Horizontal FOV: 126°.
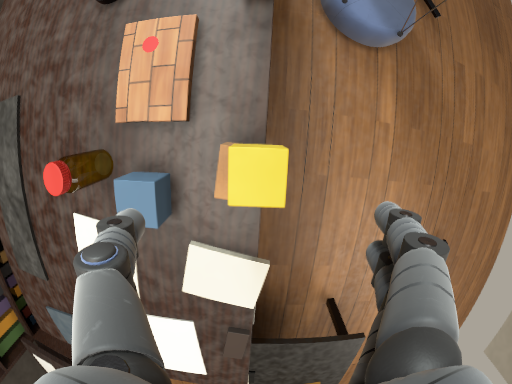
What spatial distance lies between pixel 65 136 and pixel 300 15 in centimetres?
121.1

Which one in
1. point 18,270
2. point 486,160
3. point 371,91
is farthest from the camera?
point 486,160

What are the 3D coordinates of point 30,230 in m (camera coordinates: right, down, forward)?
(-0.721, 0.123, 0.485)

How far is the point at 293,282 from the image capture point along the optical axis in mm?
1396

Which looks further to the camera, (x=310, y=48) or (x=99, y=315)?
(x=310, y=48)

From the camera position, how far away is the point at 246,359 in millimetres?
608

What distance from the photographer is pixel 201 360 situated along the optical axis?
0.606 metres

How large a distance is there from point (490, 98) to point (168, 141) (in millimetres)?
2178

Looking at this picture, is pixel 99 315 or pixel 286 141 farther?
pixel 286 141

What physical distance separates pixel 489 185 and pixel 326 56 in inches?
66.44

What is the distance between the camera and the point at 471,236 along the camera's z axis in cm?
133.2

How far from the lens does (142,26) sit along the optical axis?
347 millimetres

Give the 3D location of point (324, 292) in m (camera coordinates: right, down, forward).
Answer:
(0.462, 0.678, 1.422)

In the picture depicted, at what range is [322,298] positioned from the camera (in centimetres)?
143.6

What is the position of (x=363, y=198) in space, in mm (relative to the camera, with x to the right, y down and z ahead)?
(622, 38, 1246)

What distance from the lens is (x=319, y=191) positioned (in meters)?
1.237

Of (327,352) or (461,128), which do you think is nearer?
(327,352)

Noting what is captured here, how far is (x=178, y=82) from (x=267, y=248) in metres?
1.107

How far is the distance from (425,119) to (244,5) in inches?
51.35

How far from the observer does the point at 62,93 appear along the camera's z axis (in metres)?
0.398

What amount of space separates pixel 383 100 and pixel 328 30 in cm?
49.2

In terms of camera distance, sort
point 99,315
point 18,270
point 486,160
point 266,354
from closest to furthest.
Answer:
point 99,315 < point 18,270 < point 266,354 < point 486,160

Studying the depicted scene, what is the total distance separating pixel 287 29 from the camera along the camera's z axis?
1006 mm
